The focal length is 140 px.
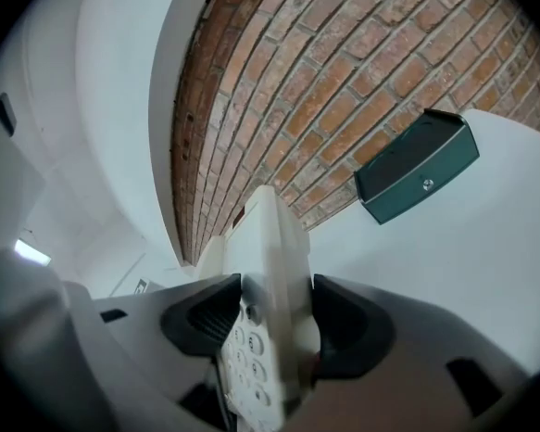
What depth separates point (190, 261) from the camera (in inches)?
83.98

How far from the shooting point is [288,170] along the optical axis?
1.350 ft

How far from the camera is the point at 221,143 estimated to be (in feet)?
1.44

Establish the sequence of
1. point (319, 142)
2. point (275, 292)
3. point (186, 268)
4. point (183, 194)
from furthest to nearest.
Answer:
point (186, 268) > point (183, 194) > point (319, 142) > point (275, 292)

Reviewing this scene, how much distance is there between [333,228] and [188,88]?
67.4cm

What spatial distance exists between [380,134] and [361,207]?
0.633 ft

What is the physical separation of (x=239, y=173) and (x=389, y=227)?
48.0 centimetres

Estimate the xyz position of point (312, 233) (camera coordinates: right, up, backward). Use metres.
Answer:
(0.162, -0.066, -0.522)

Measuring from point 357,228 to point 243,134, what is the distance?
422 mm

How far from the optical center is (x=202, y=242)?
1172 mm

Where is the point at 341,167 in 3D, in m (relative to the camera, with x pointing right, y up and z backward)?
(0.193, 0.131, -0.340)

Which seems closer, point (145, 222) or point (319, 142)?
point (319, 142)

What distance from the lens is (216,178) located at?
565mm

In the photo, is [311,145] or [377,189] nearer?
[377,189]

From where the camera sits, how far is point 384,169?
23.1 centimetres

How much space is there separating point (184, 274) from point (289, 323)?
9.102 ft

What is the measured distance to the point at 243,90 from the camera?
11.70 inches

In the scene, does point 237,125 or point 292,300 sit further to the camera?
point 237,125

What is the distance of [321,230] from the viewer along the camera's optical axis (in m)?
0.47

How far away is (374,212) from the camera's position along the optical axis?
0.24m

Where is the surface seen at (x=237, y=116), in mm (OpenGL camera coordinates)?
(-98, 293, -355)

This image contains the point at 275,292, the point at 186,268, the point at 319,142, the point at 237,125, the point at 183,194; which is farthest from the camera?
the point at 186,268

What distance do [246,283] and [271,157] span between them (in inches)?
15.08
